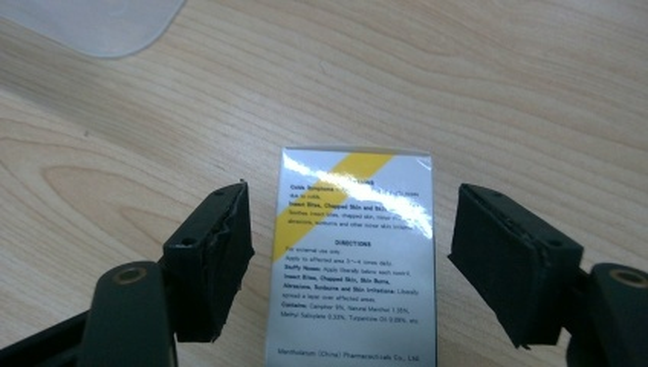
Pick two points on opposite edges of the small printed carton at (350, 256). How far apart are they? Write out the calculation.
Real size ~ 4.4 cm
Edge pixels: (272, 256), (434, 256)
Size in the image = 434 - 272 = 162 px
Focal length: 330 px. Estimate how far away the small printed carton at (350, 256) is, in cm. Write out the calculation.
Depth = focal length * real size / size in the image = 330 * 4.4 / 162 = 9.0 cm
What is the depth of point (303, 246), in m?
0.09
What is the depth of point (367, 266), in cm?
9.0
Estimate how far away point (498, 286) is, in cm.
7.8
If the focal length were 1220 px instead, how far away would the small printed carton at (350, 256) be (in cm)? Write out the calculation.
Depth = focal length * real size / size in the image = 1220 * 4.4 / 162 = 33.1 cm
